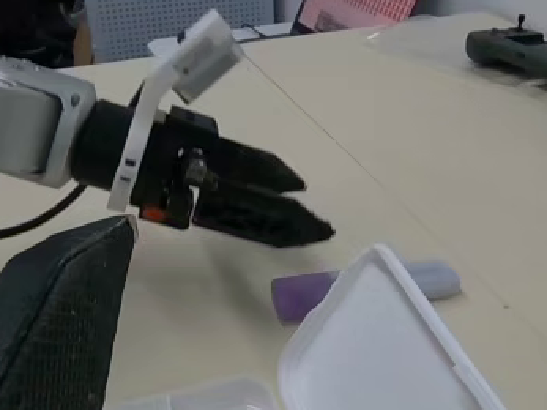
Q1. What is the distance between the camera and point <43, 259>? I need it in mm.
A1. 79 millimeters.

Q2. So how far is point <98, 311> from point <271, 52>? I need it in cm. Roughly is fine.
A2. 74 centimeters.

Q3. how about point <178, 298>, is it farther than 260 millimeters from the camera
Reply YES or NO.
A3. YES.

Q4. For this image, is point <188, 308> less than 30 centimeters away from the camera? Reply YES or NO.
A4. NO.

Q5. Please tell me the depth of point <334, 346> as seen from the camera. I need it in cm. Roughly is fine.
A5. 29 centimeters.

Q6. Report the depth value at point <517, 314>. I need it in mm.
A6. 373 millimeters.

